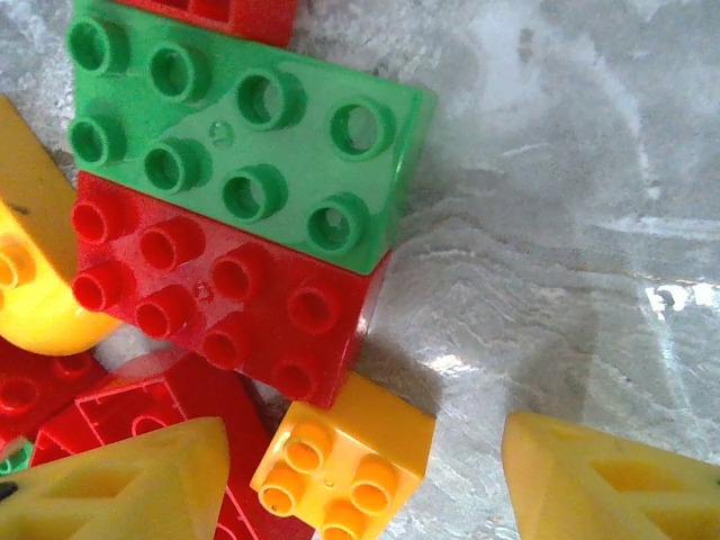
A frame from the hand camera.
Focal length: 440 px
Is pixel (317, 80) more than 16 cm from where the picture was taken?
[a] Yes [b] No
[b]
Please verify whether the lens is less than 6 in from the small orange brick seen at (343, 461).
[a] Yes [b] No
[a]
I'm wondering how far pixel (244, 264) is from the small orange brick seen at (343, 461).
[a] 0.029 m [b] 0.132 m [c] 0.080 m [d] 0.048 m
[d]
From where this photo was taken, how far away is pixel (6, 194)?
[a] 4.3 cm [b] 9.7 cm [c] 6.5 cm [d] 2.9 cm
[b]
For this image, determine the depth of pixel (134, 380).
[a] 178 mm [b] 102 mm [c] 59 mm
[b]
